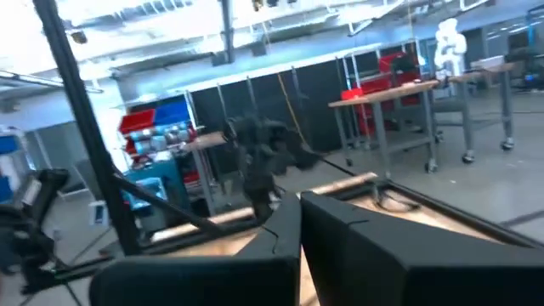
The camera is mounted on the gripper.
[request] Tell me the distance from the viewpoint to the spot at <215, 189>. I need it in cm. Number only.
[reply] 357.3
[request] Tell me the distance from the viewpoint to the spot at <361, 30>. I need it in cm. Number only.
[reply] 487.7
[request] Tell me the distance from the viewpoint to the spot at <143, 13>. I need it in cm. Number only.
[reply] 402.9
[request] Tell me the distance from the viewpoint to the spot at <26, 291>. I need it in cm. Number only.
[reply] 68.8
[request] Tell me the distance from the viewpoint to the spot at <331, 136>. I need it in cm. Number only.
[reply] 449.3
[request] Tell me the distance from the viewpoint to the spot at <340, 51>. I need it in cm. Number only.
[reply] 486.2
